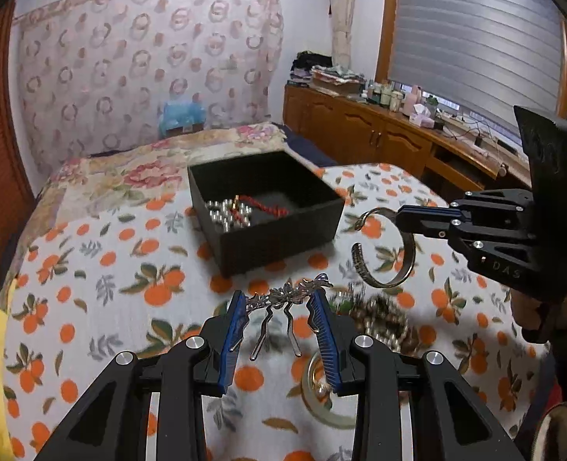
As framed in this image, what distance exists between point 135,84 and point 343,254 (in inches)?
78.81

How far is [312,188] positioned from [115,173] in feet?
3.57

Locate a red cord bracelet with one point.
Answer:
[280, 212]

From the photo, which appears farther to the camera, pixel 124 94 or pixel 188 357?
pixel 124 94

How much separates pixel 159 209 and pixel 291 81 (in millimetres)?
2215

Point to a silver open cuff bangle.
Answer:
[389,252]

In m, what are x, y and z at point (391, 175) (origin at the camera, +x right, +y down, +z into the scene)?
(0.208, -0.107, 0.424)

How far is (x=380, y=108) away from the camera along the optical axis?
57.71 inches

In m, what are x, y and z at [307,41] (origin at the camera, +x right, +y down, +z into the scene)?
(0.241, -1.806, 1.774)

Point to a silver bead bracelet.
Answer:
(227, 213)

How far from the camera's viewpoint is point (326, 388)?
5.62 inches

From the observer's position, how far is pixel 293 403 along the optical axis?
13.6 cm

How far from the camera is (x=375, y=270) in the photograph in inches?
9.40

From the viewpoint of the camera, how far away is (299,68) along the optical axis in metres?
1.84

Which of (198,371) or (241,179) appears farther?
(241,179)

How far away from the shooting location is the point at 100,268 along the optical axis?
0.651 feet

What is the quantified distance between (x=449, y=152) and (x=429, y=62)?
81.2cm

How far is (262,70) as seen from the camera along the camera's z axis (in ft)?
5.83

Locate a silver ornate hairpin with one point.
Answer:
(286, 299)

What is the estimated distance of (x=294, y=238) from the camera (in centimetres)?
22.6

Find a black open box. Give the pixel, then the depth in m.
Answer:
[280, 240], 0.216 m

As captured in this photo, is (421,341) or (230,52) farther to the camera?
(230,52)

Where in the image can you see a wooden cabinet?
(378,135)
